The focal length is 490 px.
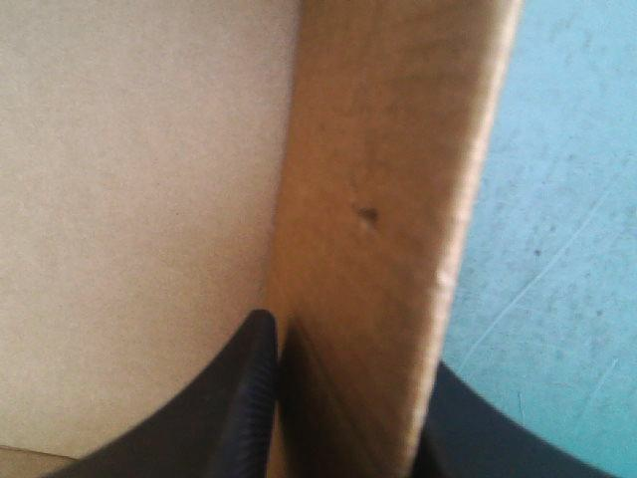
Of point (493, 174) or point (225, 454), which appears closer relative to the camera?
point (225, 454)

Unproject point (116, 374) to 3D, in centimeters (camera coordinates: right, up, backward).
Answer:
(-7.0, -5.5, -17.3)

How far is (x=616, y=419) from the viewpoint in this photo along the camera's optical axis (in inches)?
6.91

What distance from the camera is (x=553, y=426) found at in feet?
0.58

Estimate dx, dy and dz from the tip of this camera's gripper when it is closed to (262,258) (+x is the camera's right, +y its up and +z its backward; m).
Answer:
(-0.020, 0.018, -0.045)

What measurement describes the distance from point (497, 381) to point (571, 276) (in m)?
0.04

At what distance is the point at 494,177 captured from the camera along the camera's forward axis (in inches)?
6.46

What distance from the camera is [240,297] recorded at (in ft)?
0.56

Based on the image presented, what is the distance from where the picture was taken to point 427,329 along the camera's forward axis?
65mm

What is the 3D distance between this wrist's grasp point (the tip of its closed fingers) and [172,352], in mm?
73

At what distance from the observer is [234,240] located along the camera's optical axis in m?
0.17

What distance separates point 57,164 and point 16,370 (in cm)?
7.4

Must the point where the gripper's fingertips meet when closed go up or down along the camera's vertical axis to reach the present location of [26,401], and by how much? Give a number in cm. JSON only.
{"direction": "down", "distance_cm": 3.3}

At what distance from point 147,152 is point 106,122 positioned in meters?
0.02

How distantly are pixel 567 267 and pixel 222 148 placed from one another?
0.12 meters

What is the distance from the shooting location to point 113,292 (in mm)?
169

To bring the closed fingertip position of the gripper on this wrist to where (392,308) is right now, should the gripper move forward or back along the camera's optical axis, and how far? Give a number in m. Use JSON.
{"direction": "back", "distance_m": 0.051}

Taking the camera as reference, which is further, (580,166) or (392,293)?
(580,166)

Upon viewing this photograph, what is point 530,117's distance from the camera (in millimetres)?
161

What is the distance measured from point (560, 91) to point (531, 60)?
0.01m

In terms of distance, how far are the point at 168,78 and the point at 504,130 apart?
11.0 centimetres

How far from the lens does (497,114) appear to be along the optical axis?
6.37 inches

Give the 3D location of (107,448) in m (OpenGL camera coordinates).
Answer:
(-0.028, -0.031, -0.066)

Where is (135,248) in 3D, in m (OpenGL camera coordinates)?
(-0.061, -0.011, -0.167)

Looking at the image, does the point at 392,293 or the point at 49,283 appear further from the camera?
the point at 49,283
